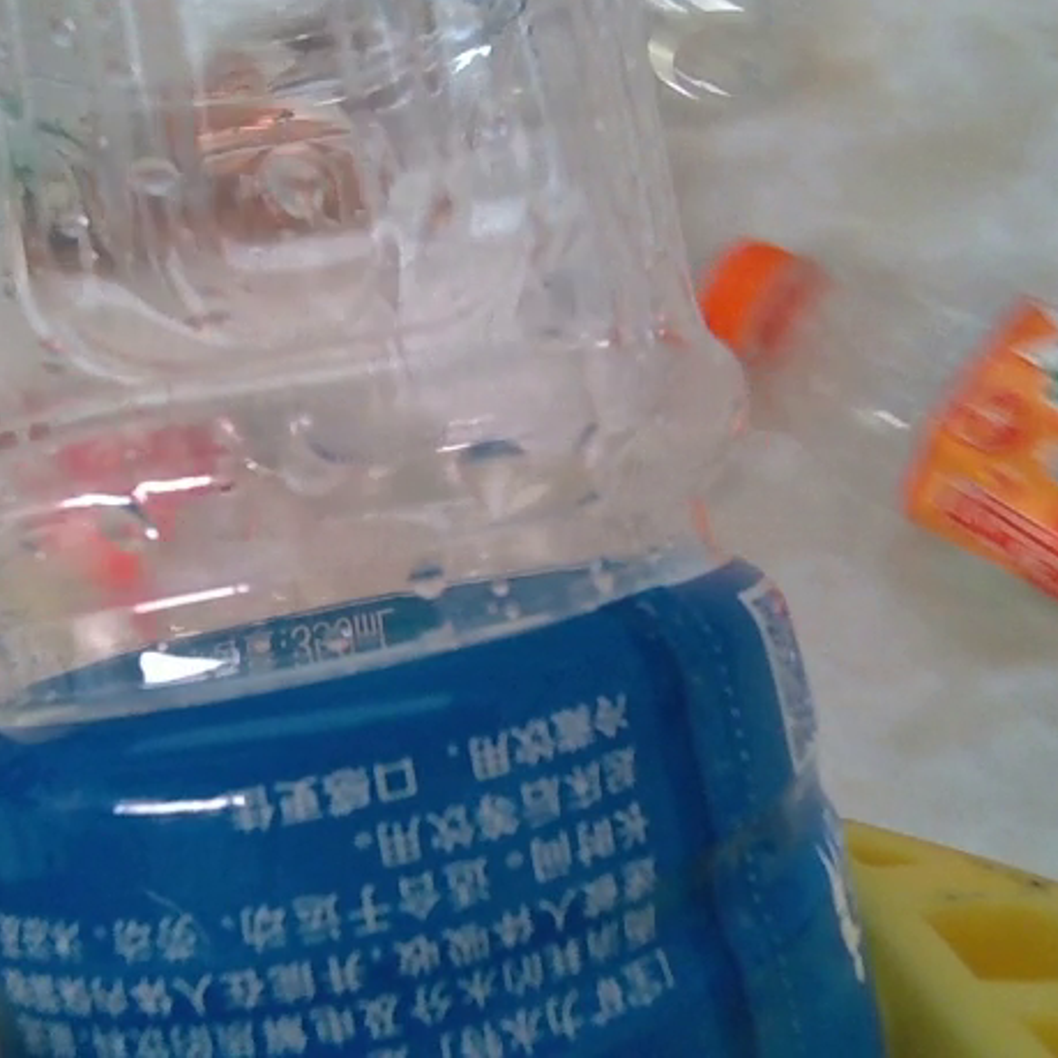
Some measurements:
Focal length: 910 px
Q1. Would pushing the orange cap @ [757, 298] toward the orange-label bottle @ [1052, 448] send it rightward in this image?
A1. yes

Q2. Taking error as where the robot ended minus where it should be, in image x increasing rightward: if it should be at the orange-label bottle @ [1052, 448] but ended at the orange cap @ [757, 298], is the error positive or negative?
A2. negative

